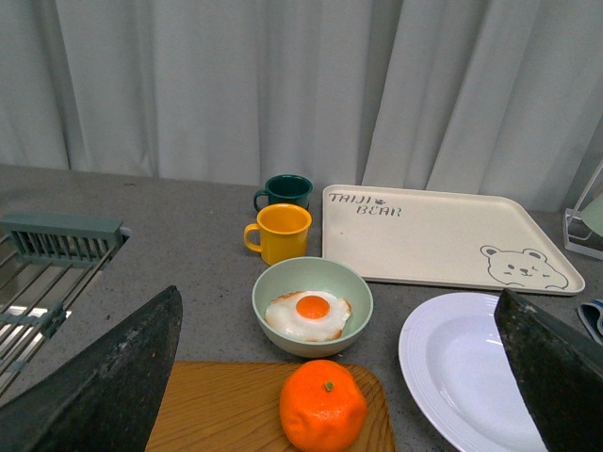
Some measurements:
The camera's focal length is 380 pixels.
(1) The brown wood-grained board at (x=219, y=405) - right of the hand or not?
Solution: No.
(2) lateral offset of the pale green bowl at (x=298, y=273) from the gripper fingers? Measure in mm. Use a full sentence.
Solution: The sideways correction needed to align the end effector with the pale green bowl at (x=298, y=273) is 13 millimeters left.
(3) Is 490 millimeters more than the distance from the fingertips to the orange at (x=323, y=409)?
Solution: Yes.
(4) For the gripper to line up with the brown wood-grained board at (x=219, y=405), what vertical move in the tool frame is needed? Measure in mm. Use a full sentence.
Solution: The TCP, moving up or down in the tool frame to center on the brown wood-grained board at (x=219, y=405), needs to go 251 millimeters down.
(5) Gripper-frame vertical error to the fried egg at (x=313, y=315)? Measure in mm. Use a full sentence.
Solution: From the hand camera's perspective, the fried egg at (x=313, y=315) is offset from the gripper centerline by 235 millimeters down.
